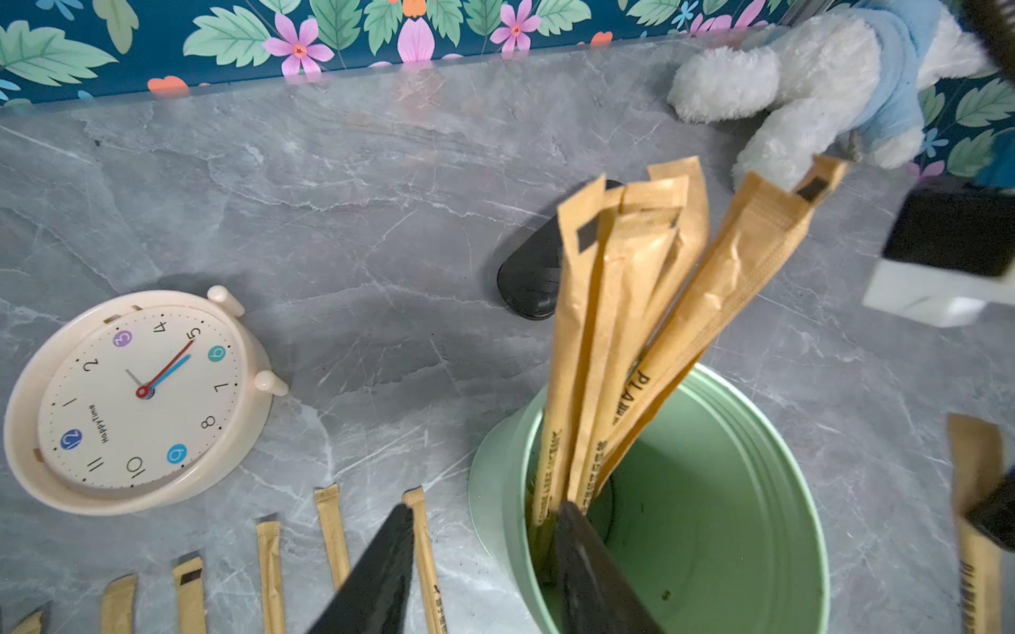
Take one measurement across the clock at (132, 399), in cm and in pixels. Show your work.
Real size ≈ 12.9 cm
Endpoints: (84, 313), (188, 497)
Size in pixels = √((188 - 84)² + (497 - 313)²) = 211 px
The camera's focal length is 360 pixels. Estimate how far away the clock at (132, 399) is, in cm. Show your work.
Depth = focal length × real size / size in pixels = 360 × 12.9 / 211 = 22.0 cm
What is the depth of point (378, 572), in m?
0.069
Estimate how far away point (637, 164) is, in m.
0.386
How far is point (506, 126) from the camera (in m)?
0.381
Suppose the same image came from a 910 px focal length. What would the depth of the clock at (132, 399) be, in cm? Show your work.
Depth = focal length × real size / size in pixels = 910 × 12.9 / 211 = 55.6 cm
